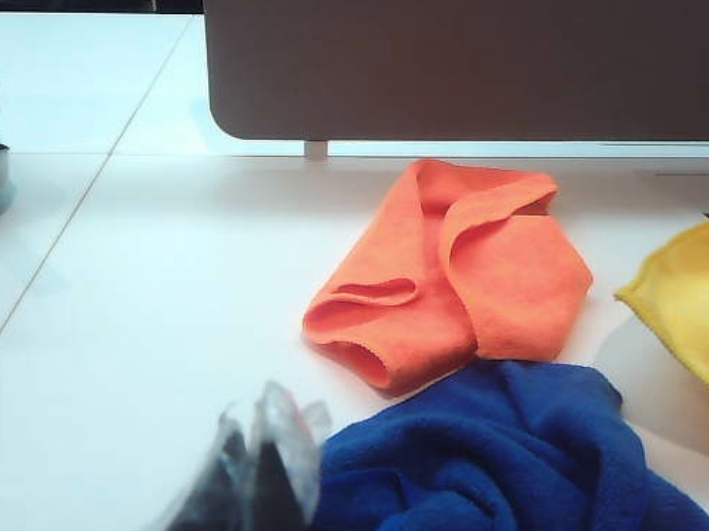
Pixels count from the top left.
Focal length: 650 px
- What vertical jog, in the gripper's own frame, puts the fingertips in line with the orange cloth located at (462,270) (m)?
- 0.157 meters down
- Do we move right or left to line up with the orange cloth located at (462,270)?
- right
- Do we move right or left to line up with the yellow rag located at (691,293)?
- right
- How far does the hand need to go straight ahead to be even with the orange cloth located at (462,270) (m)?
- roughly 0.273 meters
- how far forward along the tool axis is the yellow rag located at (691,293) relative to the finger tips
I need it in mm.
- roughly 221 millimeters
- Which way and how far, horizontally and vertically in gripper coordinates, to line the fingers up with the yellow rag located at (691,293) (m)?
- 0.212 meters right, 0.135 meters down
